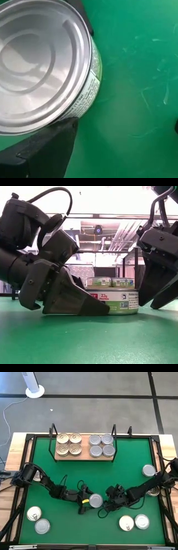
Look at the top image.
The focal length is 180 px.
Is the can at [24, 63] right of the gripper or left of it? left
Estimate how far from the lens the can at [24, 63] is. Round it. 11 cm
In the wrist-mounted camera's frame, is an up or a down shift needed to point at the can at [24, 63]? up
